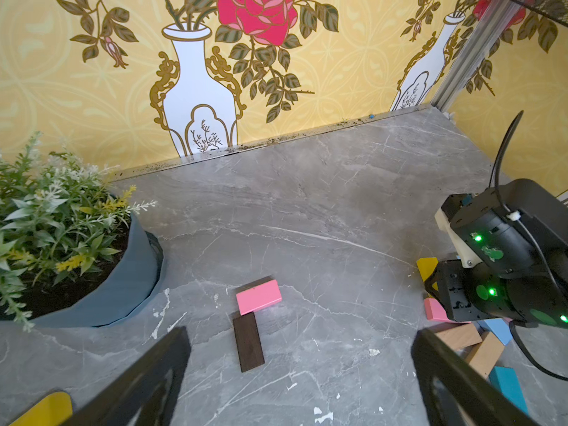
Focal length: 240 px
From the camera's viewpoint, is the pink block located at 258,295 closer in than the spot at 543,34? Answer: Yes
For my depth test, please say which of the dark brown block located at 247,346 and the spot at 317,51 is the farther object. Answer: spot at 317,51
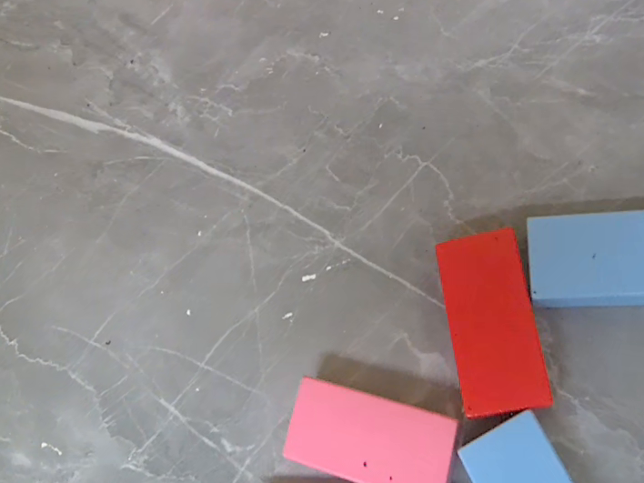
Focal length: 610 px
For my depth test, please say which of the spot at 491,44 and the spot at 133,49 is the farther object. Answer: spot at 133,49
